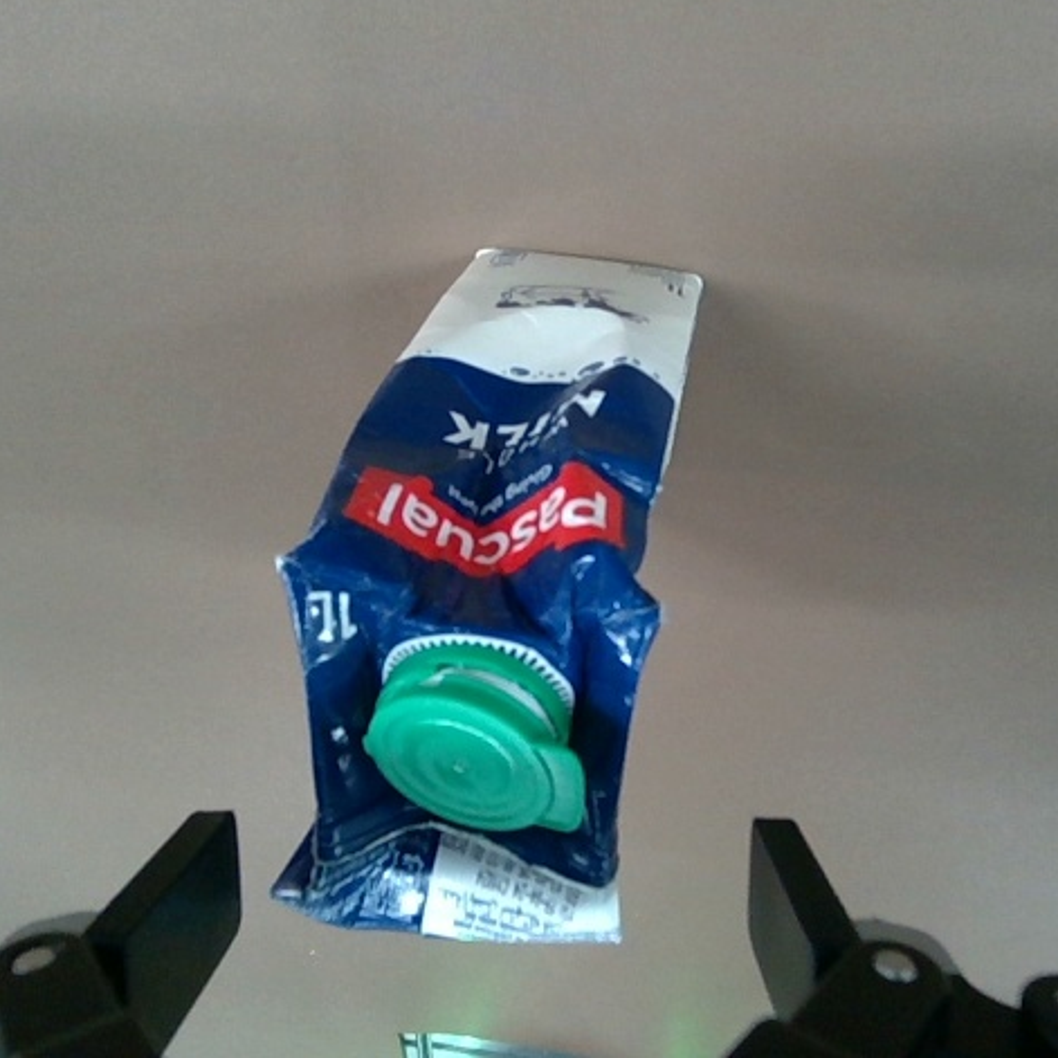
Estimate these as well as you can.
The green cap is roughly 1.2 in across.
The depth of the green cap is 5.1 in.
